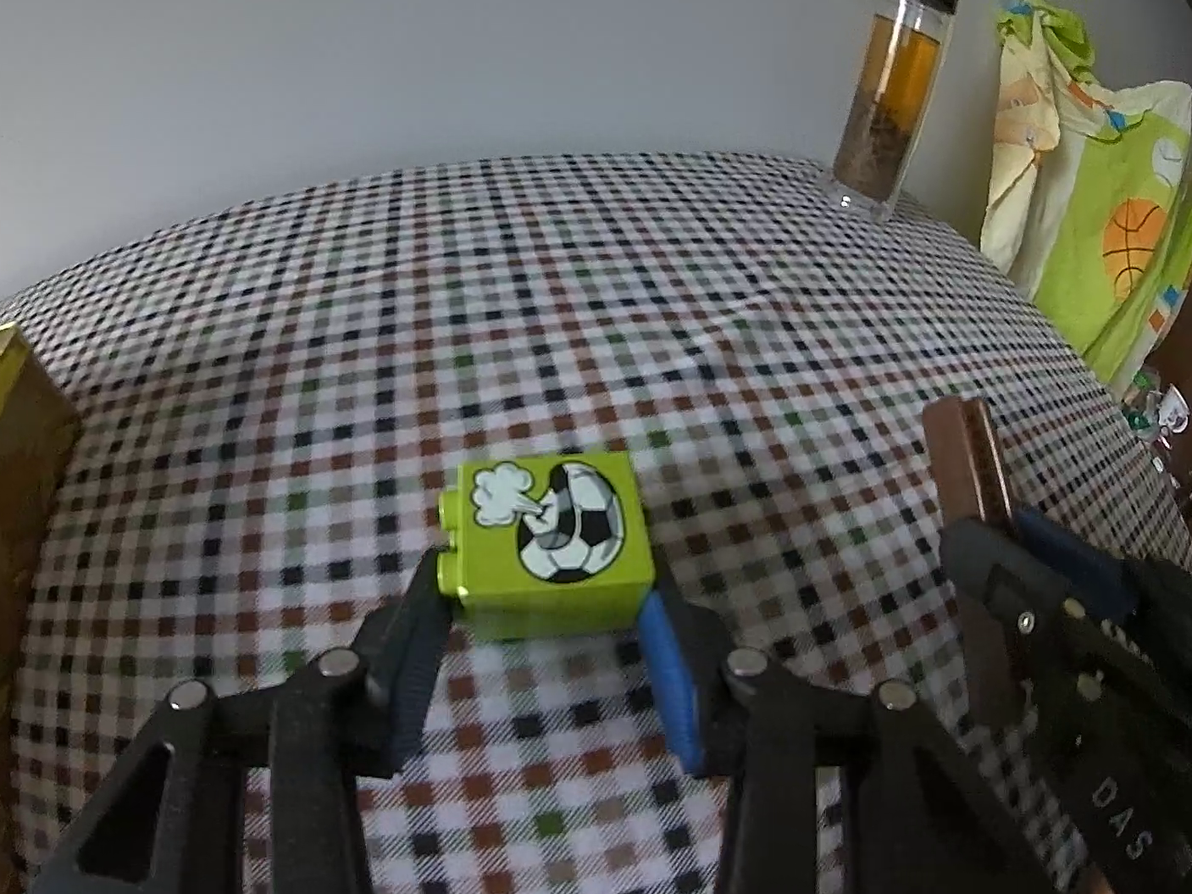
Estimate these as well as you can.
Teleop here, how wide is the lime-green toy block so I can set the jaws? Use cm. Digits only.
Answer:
4.2
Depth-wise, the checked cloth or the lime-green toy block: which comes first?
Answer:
lime-green toy block
